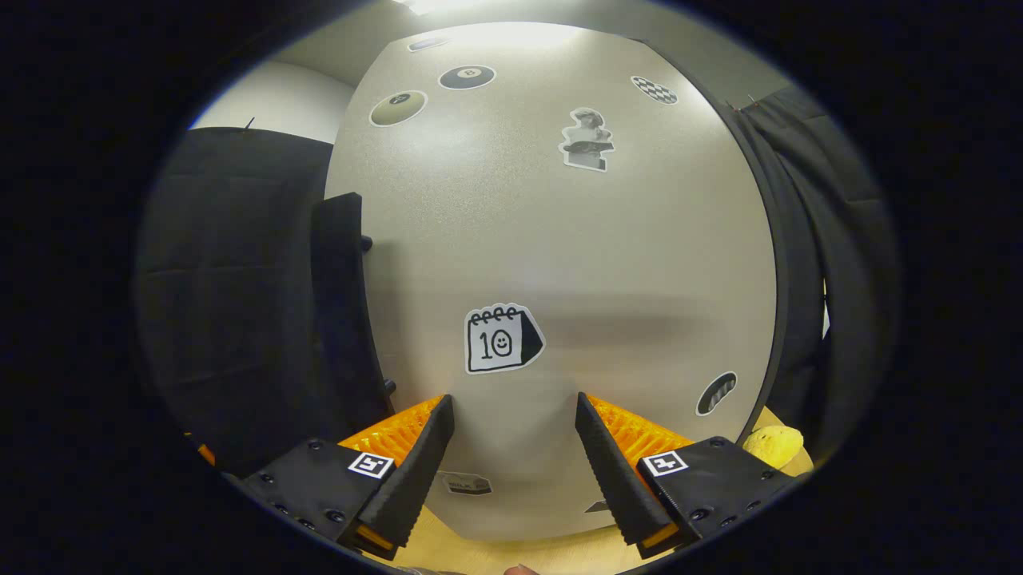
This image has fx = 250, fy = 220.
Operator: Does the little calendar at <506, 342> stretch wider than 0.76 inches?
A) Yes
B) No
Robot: A)
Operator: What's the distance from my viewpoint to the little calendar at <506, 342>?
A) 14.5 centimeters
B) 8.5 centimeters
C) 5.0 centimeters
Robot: A)
